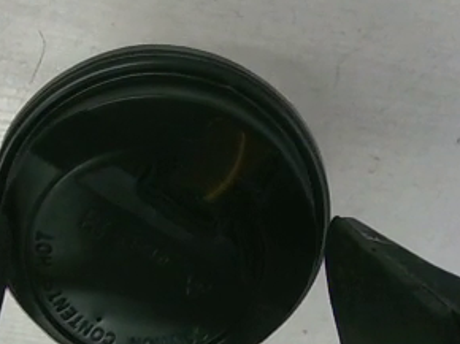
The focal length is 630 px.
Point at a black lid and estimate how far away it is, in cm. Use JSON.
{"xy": [161, 191], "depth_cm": 14.6}
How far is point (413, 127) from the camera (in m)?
0.249
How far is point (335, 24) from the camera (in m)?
0.236
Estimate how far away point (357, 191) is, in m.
0.257
